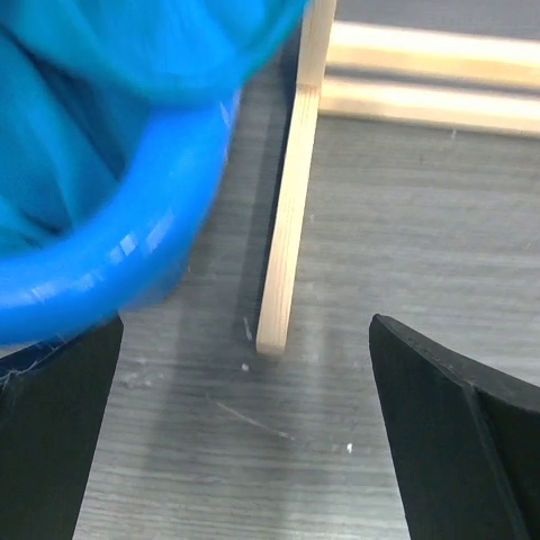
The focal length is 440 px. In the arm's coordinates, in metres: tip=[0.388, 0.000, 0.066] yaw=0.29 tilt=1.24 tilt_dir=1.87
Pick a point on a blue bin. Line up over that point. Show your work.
Blue bin: at (124, 259)
Where the gripper would land: (248, 350)
Gap right in the image ≈ -0.019 m
Gap up in the image ≈ -0.007 m, after correcting for the viewing angle (in raw pixels, the point is above the landing spot)
Image right, in the arm's axes = (cos(yaw), sin(yaw)) = (cos(0.29), sin(0.29)) = (0.958, 0.286)
Image up, in the arm's axes = (-sin(yaw), cos(yaw)) = (-0.286, 0.958)
Move = gap right × image right + gap up × image up = -0.019 × (0.958, 0.286) + (-0.007) × (-0.286, 0.958) = (-0.016, -0.012) m
New position = tip + move = (0.388, 0.000) + (-0.016, -0.012) = (0.372, -0.012) m
Length of the move = √((-0.016)² + (-0.012)²) = 0.02000 m
Lined up already (within 0.02 m)? 0.02000 ≥ 0.02, so no
